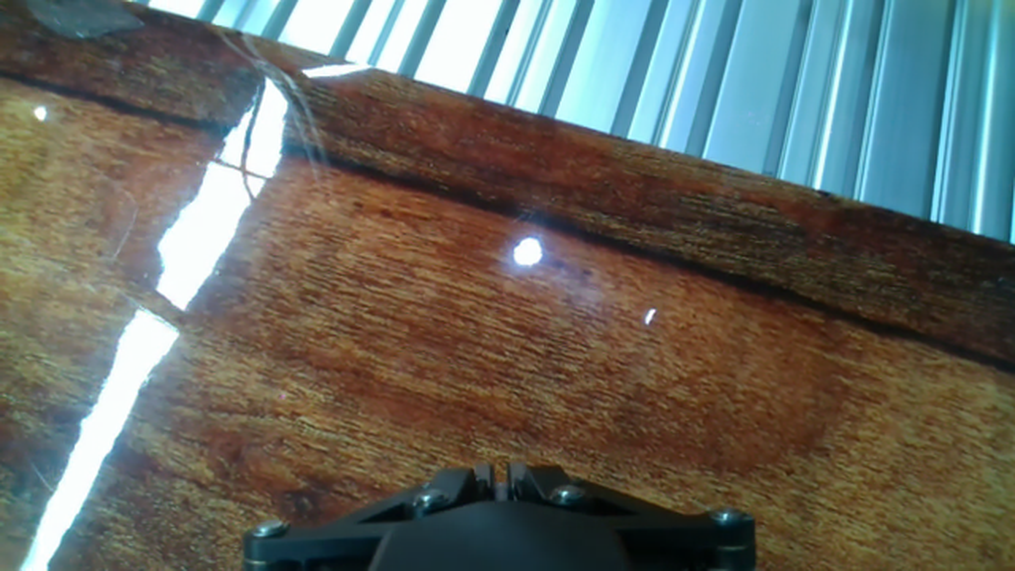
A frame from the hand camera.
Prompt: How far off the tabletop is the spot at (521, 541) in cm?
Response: 21.2

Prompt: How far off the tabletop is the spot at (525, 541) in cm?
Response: 21.2

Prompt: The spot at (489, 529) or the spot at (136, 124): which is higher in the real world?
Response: spot at (489, 529)

